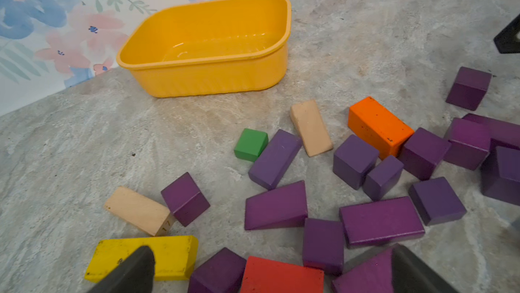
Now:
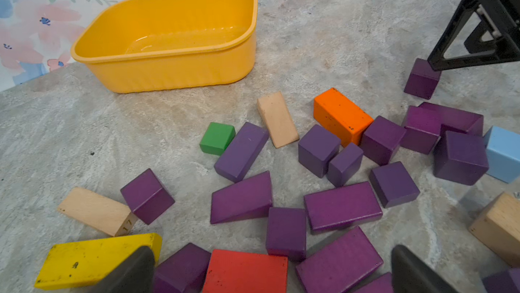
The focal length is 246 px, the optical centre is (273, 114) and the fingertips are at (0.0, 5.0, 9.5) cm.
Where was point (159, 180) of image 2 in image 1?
[196, 184]
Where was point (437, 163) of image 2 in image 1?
[486, 180]
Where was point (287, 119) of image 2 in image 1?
[320, 128]
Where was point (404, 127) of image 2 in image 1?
[448, 140]
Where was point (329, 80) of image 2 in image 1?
[364, 88]
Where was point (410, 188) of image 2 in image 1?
[456, 206]
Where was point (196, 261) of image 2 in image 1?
[232, 266]
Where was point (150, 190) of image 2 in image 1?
[188, 193]
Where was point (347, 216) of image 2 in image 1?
[386, 232]
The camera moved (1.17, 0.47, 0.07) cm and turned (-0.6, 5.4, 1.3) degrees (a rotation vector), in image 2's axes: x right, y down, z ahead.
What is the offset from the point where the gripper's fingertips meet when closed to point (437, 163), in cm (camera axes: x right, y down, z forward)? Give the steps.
In image 1: (486, 180)
Lens distortion: small
Corrected for the turn = (486, 180) rotated by (0.6, -5.4, -1.3) degrees = (449, 168)
Disparity in x = 449 − 437 = 12 px
Pixels from centre = 449 − 273 = 176 px
Depth = (focal length × move right − pixels from centre × move ahead) / disparity = (246 × 1.17 − 176 × 0.07) / 12 = (287.82 − 12.32) / 12 = 275.5 / 12 = 23.0 cm
Right of the camera ≈ 15.4 cm
Down from the camera ≈ 4.3 cm
From the fingertips = (right, down, depth) − fingertips = (15.4, 4.3, 23.0) − (0.0, 5.0, 9.5) = (15.4, -0.7, 13.5) cm
Is that point where the fingertips would close? no
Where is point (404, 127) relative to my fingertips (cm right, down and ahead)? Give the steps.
In image 1: (448, 140)
Lens distortion: small
Corrected for the turn = (448, 140) rotated by (0.6, -5.4, -1.3) degrees = (416, 132)
Disparity in x = 416 − 404 = 12 px
Pixels from centre = 416 − 273 = 143 px
Depth = (focal length × move right − pixels from centre × move ahead) / disparity = (246 × 1.17 − 143 × 0.07) / 12 = (287.82 − 10.01) / 12 = 277.81 / 12 = 23.2 cm
Right of the camera = (x − centre x) × depth / focal length = (404 − 273) × 23.2 / 246 = 12.4 cm
Down from the camera = (y − centre y) × depth / focal length = (127 − 114) × 23.2 / 246 = 1.2 cm
From the fingertips = (right, down, depth) − fingertips = (12.4, 1.2, 23.2) − (0.0, 5.0, 9.5) = (12.4, -3.8, 13.7) cm
Is that point where the fingertips would close? no
